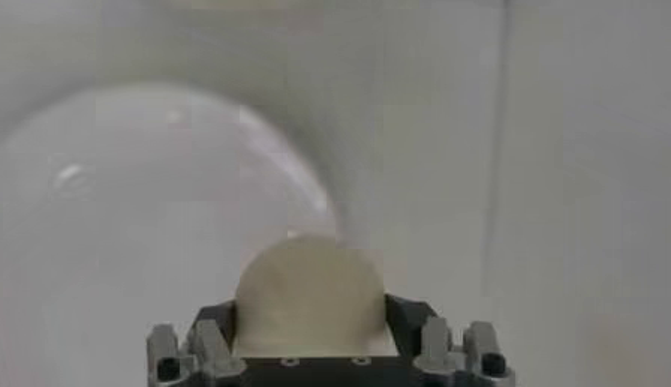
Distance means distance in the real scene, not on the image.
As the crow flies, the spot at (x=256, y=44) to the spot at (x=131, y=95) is 12.3 cm.
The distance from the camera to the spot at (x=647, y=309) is 39.5 cm.
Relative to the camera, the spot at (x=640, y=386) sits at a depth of 39.4 cm.
